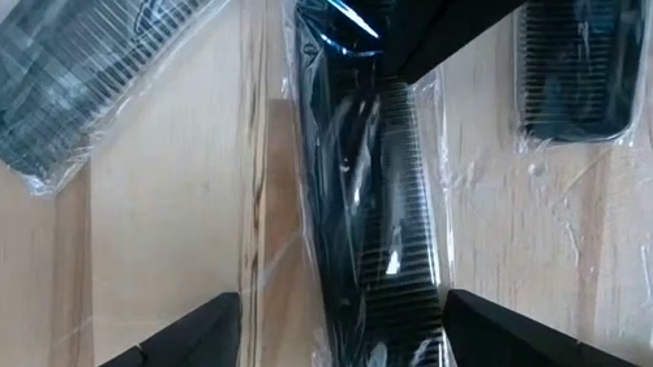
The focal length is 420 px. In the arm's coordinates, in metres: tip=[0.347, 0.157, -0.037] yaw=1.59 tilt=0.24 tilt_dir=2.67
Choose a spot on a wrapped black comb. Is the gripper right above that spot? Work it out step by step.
Wrapped black comb: at (370, 223)
Where the gripper would land: (350, 306)
Gap right in the image ≈ 0.005 m
Gap up in the image ≈ 0.021 m
Image right, in the arm's axes = (cos(yaw), sin(yaw)) = (cos(1.59), sin(1.59)) = (-0.019, 1.000)
Image up, in the arm's axes = (-sin(yaw), cos(yaw)) = (-1.000, -0.019)
Move = gap right × image right + gap up × image up = 0.005 × (-0.019, 1.000) + 0.021 × (-1.000, -0.019) = (-0.021, 0.005) m
Target = tip + move = (0.347, 0.157) + (-0.021, 0.005) = (0.326, 0.162) m
Length of the move = √((-0.021)² + 0.005²) = 0.022 m
Lined up (within 0.02 m)? 0.022 ≥ 0.02, so no
